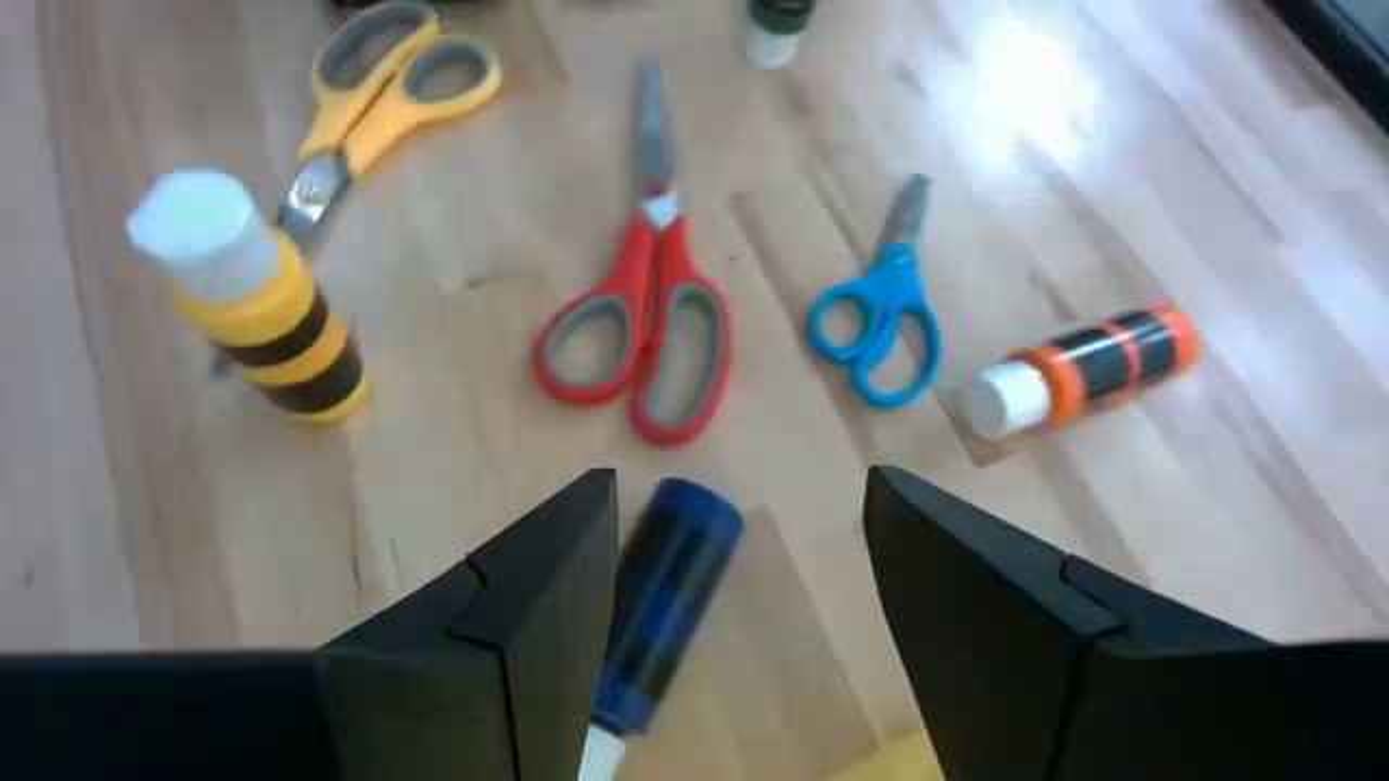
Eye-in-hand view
**Question:** Drawing a vertical divider line midway between the orange bottle at (1073, 376) and the white cap at (196, 226), which side of it is the white cap at (196, 226) on, left or right?
[A] left [B] right
**Answer:** A

**Question:** After the wrist spins the camera half a turn around its viewing axis, where would the white cap at (196, 226) be relative to the orange bottle at (1073, 376): right or left?
[A] left [B] right
**Answer:** B

**Question:** With two side-by-side cameras at this spot, which would have the bigger pixel offset between views: the orange bottle at (1073, 376) or the white cap at (196, 226)?
[A] the white cap [B] the orange bottle
**Answer:** A

